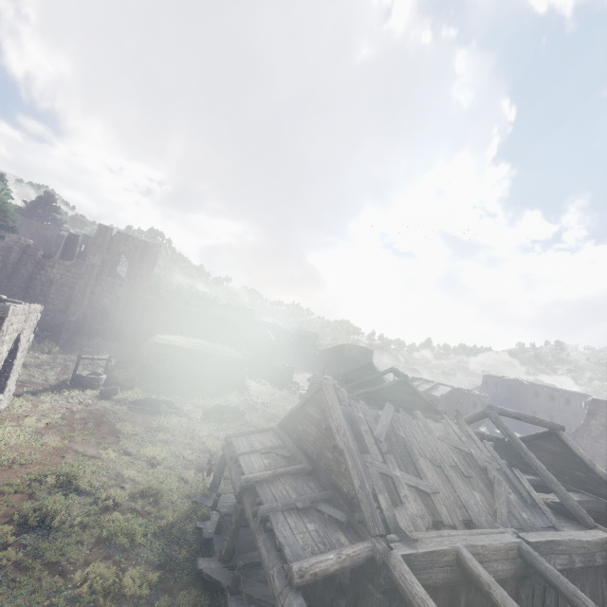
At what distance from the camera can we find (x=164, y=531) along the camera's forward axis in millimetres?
11023

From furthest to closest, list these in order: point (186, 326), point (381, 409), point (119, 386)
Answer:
point (186, 326) → point (381, 409) → point (119, 386)

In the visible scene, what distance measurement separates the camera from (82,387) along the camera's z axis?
20172 millimetres

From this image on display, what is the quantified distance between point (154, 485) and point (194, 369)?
16409 millimetres

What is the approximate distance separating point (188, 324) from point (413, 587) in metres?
32.3

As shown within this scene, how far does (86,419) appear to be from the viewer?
17172 mm

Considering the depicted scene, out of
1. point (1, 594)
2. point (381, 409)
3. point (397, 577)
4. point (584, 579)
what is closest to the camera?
point (397, 577)

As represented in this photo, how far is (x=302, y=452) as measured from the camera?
12.5 meters

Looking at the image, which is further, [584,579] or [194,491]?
[194,491]

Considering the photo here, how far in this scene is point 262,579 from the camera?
31.7 ft

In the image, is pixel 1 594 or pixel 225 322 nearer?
pixel 1 594

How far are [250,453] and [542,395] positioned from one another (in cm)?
4728

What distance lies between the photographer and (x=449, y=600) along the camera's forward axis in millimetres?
7629

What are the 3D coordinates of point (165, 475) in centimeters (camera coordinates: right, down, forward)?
(-661, 825, 1454)

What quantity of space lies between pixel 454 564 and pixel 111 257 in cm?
3500

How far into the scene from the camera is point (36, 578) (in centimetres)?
803

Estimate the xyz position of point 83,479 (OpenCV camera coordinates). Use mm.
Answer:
(-8856, 7097, 12242)

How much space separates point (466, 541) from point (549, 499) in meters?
7.70

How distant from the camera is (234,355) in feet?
96.4

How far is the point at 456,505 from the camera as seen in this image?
9562 mm

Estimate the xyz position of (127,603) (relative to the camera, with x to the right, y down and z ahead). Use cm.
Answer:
(-475, 811, 820)

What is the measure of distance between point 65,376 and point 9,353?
891 centimetres

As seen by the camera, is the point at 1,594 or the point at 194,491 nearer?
the point at 1,594
